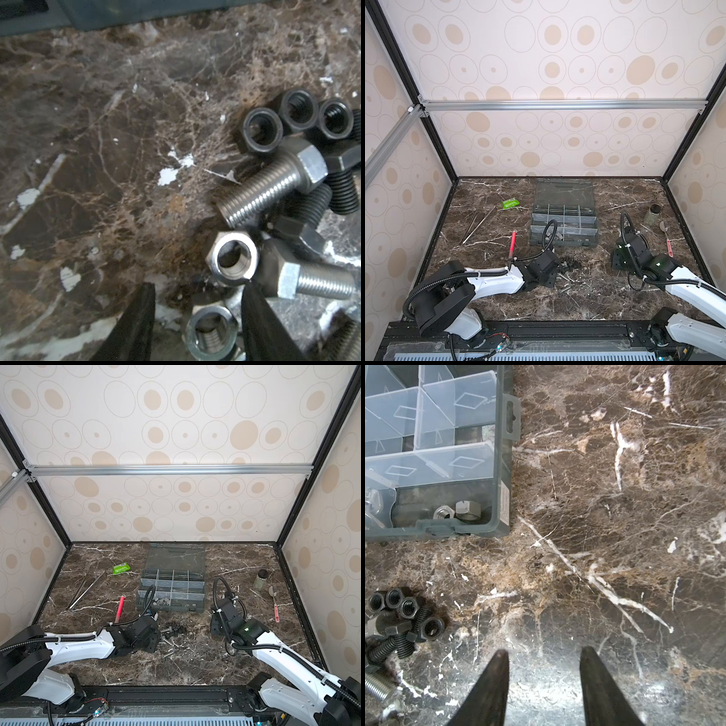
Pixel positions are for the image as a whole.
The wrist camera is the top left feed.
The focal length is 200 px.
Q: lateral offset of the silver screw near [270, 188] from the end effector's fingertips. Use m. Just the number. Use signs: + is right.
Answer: 0.034
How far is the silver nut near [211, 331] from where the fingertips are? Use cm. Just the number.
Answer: 2.2
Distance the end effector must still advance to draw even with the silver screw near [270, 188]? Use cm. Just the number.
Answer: 1.9
